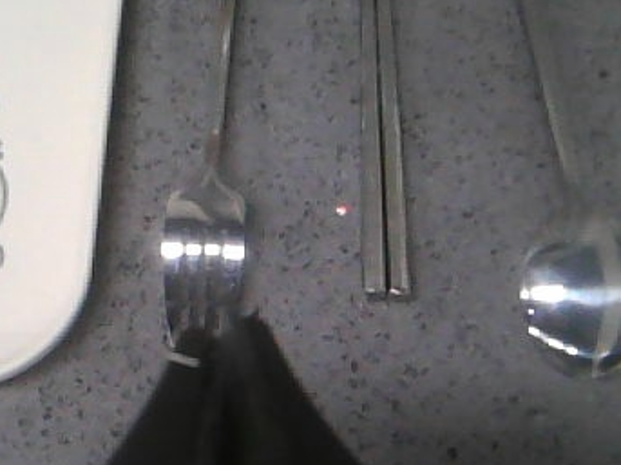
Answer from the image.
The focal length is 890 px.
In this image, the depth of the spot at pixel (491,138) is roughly 0.293 metres.
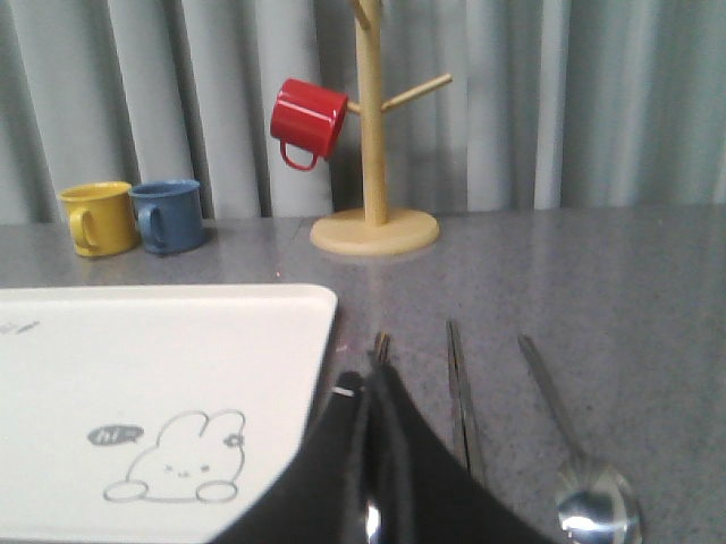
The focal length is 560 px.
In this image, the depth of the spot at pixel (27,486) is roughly 0.285 metres.
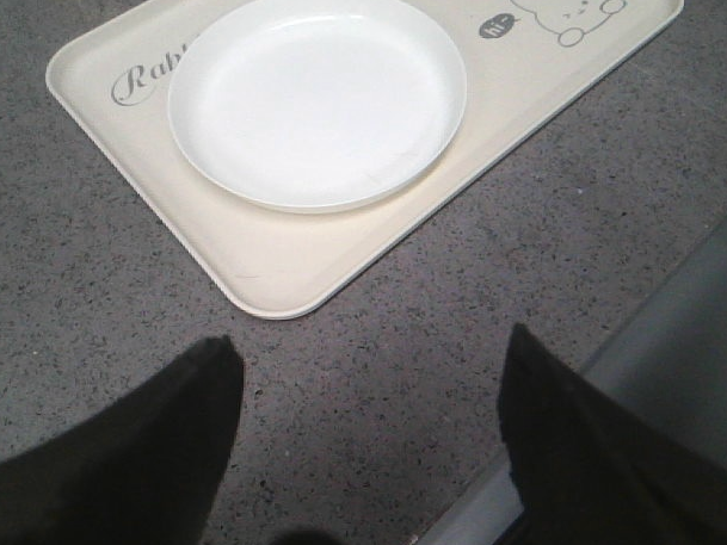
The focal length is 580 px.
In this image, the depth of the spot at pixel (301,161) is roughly 0.351 metres.
